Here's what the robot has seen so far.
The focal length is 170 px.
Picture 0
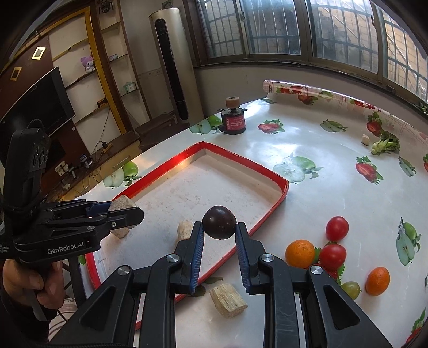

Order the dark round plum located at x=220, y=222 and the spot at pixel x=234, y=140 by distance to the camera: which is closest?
dark round plum located at x=220, y=222

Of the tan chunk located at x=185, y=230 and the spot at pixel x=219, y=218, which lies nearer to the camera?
spot at pixel x=219, y=218

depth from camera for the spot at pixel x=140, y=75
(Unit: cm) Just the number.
157.8

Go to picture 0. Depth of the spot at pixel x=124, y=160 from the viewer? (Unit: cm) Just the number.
156.7

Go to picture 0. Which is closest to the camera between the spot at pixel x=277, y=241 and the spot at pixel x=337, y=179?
spot at pixel x=277, y=241

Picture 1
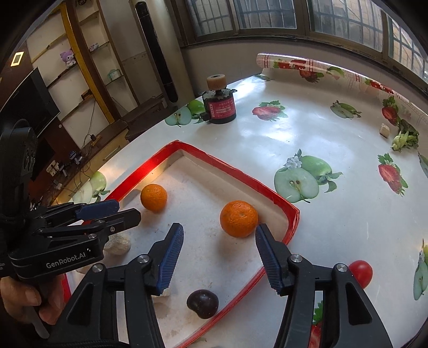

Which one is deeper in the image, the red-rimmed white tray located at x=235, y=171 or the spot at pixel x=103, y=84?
spot at pixel x=103, y=84

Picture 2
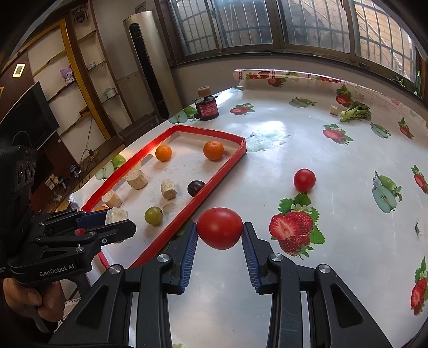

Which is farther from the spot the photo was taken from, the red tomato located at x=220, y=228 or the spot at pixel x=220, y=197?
spot at pixel x=220, y=197

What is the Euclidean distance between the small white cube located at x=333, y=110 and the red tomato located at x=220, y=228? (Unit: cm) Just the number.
46.1

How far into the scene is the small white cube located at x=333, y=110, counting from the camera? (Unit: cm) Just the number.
34.1

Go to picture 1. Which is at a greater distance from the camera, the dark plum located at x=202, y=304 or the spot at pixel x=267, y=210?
spot at pixel x=267, y=210

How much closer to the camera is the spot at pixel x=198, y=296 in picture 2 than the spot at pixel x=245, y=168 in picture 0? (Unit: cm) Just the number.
12.6

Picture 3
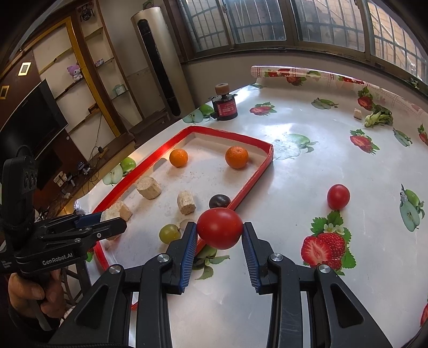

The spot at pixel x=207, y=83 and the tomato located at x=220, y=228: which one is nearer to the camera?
tomato located at x=220, y=228

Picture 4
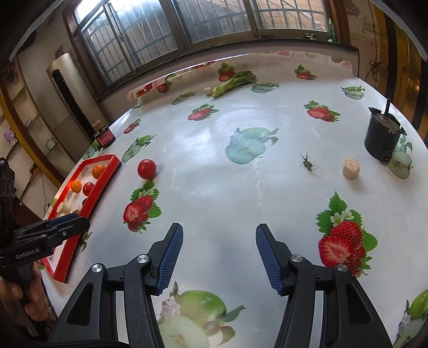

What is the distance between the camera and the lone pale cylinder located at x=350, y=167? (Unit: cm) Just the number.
15.0

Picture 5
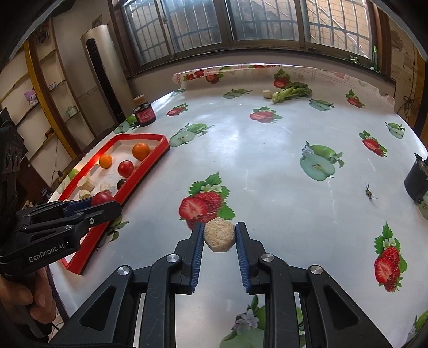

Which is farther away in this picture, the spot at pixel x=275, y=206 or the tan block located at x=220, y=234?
spot at pixel x=275, y=206

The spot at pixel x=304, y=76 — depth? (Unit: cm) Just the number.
41.5

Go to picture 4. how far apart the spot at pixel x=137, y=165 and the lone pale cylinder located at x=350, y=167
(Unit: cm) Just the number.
35.6

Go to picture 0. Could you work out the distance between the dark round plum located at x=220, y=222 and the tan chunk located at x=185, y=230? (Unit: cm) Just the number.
9.9

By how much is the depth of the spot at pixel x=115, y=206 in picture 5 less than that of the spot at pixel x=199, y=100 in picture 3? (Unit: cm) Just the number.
184.7

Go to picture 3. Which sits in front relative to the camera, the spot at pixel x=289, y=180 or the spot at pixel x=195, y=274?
spot at pixel x=195, y=274

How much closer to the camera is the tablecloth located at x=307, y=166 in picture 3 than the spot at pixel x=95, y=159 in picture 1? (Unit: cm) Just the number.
106.6

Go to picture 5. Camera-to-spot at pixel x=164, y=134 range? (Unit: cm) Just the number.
36.8

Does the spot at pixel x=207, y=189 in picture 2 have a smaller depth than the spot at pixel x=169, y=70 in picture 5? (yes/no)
Yes.

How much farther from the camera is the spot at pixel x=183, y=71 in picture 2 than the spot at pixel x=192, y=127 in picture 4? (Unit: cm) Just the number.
132.7

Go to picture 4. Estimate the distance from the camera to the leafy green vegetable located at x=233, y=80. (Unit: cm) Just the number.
40.8

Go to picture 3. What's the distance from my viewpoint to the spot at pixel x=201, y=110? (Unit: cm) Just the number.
42.5

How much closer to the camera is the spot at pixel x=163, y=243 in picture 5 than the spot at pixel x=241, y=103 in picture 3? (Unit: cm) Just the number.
26.8

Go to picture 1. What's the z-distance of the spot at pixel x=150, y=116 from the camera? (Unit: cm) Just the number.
117.8

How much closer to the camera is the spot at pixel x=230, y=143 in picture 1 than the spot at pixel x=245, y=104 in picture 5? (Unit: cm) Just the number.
14.0

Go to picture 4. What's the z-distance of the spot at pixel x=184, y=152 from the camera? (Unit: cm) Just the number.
27.9

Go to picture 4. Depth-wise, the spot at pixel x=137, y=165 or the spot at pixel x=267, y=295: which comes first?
spot at pixel x=267, y=295

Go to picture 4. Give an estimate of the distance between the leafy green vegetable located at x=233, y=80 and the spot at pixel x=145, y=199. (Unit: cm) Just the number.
39.7

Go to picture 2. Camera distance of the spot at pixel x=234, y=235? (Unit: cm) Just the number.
10.7

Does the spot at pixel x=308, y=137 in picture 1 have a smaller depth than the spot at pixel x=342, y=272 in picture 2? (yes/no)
No.

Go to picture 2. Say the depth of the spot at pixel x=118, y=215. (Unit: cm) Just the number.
15.9

